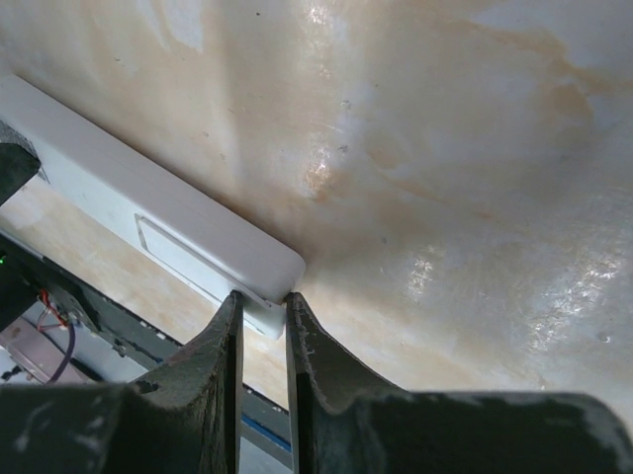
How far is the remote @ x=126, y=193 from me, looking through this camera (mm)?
142 mm
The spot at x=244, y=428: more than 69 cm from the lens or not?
no
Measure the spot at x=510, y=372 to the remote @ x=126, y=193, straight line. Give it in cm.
13.6 cm
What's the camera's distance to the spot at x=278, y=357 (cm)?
22.7 cm
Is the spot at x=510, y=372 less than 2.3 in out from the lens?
no
